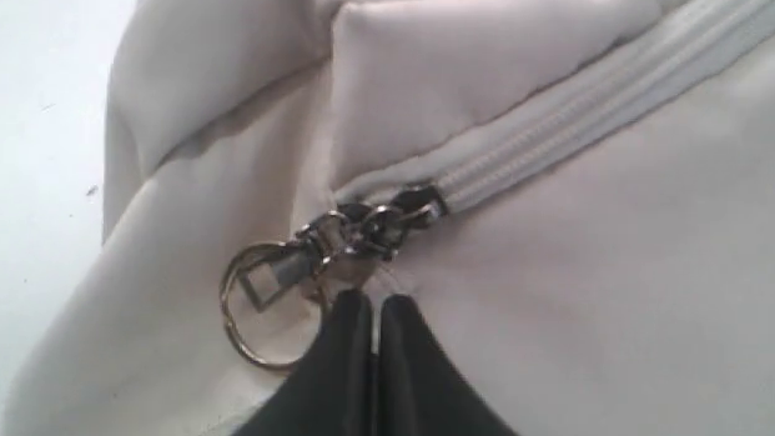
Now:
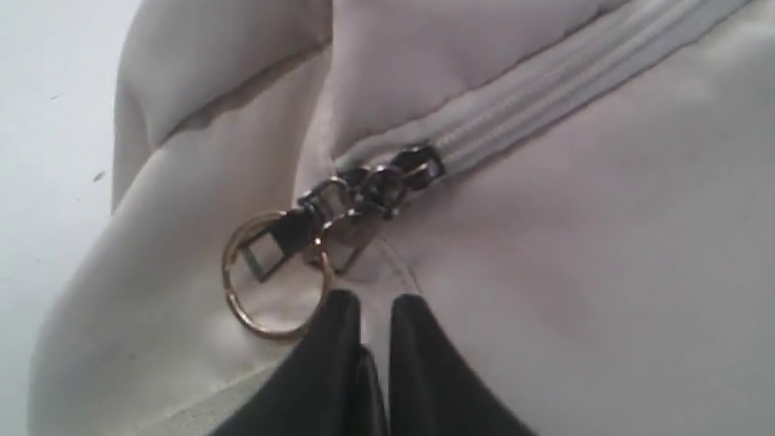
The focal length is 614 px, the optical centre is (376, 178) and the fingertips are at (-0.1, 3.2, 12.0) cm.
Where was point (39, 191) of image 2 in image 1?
[30, 204]
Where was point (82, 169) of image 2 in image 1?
[75, 182]
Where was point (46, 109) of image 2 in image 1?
[39, 117]
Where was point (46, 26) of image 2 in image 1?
[41, 31]
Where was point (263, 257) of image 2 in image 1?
[261, 287]
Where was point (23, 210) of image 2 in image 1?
[12, 223]
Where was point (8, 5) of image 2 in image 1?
[2, 8]
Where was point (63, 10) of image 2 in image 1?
[59, 14]
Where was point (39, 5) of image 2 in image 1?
[34, 8]
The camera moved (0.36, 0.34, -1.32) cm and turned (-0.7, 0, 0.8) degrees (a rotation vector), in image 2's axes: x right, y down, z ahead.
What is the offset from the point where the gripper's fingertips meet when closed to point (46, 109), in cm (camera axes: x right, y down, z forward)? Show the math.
In image 1: (39, 117)
Lens distortion: small
Corrected for the turn = (39, 117) rotated by (0.7, 0, -0.8) degrees = (38, 114)
Disparity in x = 38 - 46 = -8 px, too small to triangulate
Depth by eye ≈ 27.2 cm
Right of the camera = (x - centre x) × depth / focal length = (46 - 376) × 27.2 / 614 = -14.6 cm
Down from the camera = (y - centre y) × depth / focal length = (109 - 178) × 27.2 / 614 = -3.1 cm
From the fingertips = (right, down, depth) - fingertips = (-14.6, -3.1, 27.2) - (-0.1, 3.2, 12.0) = (-14.5, -6.3, 15.2) cm
Between the fingers? no
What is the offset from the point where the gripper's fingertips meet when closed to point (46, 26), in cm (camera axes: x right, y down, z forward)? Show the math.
In image 1: (41, 31)
Lens distortion: small
Corrected for the turn = (41, 31) rotated by (0.7, 0, -0.8) degrees = (38, 28)
Disparity in x = 38 - 46 = -8 px, too small to triangulate
Depth by eye ≈ 28.3 cm
Right of the camera ≈ -15.0 cm
Down from the camera ≈ -6.9 cm
From the fingertips = (right, down, depth) - fingertips = (-15.0, -6.9, 28.3) - (-0.1, 3.2, 12.0) = (-14.9, -10.1, 16.3) cm
Between the fingers? no
